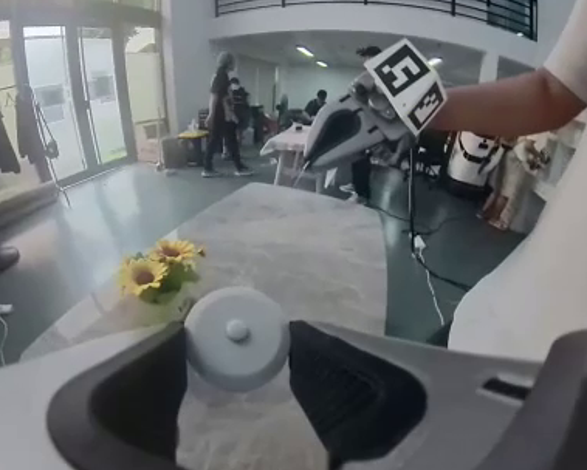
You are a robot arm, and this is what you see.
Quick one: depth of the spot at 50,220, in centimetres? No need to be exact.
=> 173 cm.
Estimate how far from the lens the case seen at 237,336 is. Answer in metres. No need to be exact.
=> 0.10 m.
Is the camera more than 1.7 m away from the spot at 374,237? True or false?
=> False.
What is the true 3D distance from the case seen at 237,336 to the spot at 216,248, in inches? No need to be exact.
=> 25 in.
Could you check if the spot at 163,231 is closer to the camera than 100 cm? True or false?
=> False.
